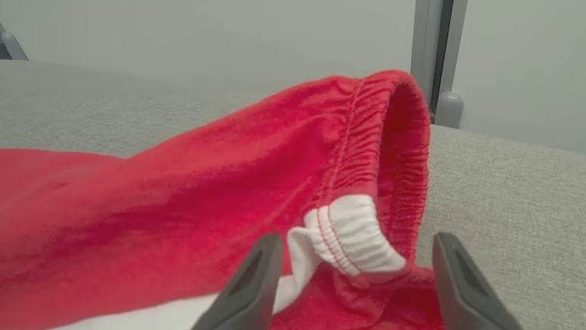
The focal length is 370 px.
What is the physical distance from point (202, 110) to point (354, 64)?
35.8cm

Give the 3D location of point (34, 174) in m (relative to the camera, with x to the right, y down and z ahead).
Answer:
(-0.125, 0.006, 0.201)

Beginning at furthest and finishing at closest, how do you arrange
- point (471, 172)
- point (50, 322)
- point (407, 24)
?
point (407, 24)
point (471, 172)
point (50, 322)

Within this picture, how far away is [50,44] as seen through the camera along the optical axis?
3.152ft

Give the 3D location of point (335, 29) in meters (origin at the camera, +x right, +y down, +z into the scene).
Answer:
(0.067, -0.207, 0.598)

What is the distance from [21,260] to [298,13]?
1.817ft

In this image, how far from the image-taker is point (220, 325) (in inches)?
2.96

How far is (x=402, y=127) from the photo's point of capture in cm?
14.9

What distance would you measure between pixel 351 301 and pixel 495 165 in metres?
0.170

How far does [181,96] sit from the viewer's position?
355 mm

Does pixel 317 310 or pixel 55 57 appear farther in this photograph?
pixel 55 57

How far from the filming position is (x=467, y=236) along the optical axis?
0.176 metres

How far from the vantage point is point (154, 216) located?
0.456 feet

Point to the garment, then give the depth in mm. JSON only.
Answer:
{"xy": [355, 240], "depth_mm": 98}

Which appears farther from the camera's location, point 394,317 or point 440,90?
point 440,90

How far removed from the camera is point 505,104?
0.523 m

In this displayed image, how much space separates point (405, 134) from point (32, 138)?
0.281 metres

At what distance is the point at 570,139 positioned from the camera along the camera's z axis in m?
0.498

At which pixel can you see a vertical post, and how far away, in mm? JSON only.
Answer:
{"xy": [444, 7], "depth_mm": 515}
